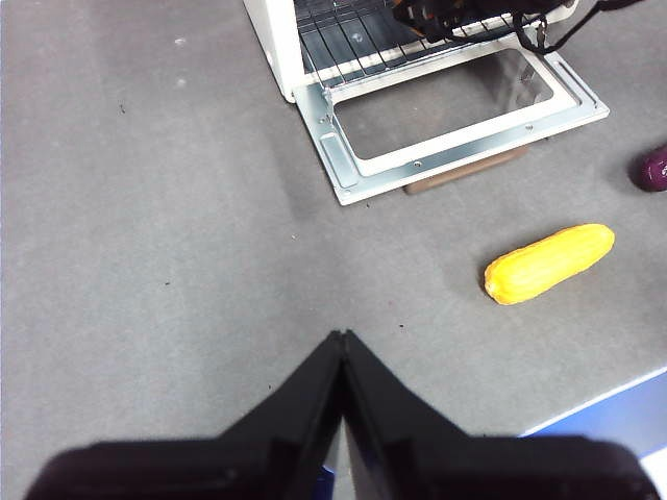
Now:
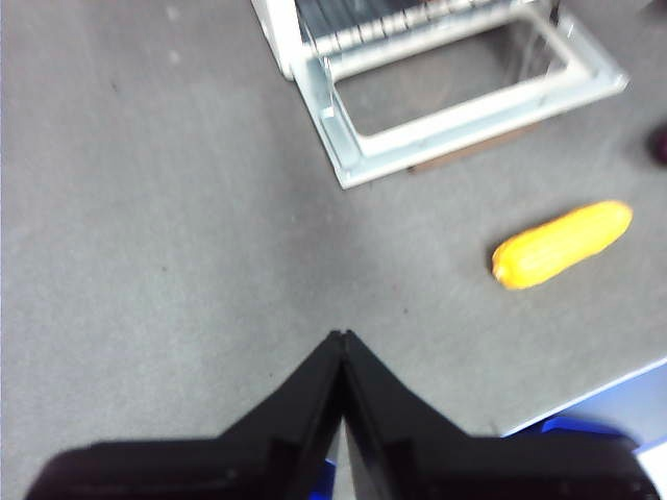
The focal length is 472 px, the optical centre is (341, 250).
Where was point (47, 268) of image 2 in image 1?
[52, 281]
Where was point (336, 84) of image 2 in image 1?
[335, 110]
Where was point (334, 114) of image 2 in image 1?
[333, 136]
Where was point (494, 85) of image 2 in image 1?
[485, 114]
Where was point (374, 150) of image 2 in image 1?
[372, 171]
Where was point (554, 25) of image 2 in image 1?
[540, 60]
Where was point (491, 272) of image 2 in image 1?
[483, 288]
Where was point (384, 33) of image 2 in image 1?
[381, 64]
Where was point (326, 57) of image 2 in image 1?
[327, 84]
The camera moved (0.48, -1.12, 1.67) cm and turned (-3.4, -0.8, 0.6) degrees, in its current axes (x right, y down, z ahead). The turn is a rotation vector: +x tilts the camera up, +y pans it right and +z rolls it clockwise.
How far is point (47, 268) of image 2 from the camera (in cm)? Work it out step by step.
Same point in image 1: (52, 281)
Lens distortion: small
With the camera's turn undone = (52, 281) rotated by (3.4, 0.8, -0.6) degrees = (62, 256)
Disparity in x = 62 − 47 = 15 px
Pixels from centre = 62 − 341 = -279 px
Depth = (focal length × move right − pixels from centre × move ahead) / disparity = (472 × 0.48 − (-279) × 1.67) / 15 = (226.56 − (-465.93)) / 15 = 692.49 / 15 = 46.2 cm
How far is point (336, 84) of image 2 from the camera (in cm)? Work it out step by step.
Same point in image 1: (335, 110)
Lens distortion: small
With the camera's turn undone = (335, 110) rotated by (3.4, 0.8, -0.6) degrees = (340, 79)
Disparity in y = 79 − 84 = -5 px, too small to triangulate
Depth by eye ≈ 53.0 cm
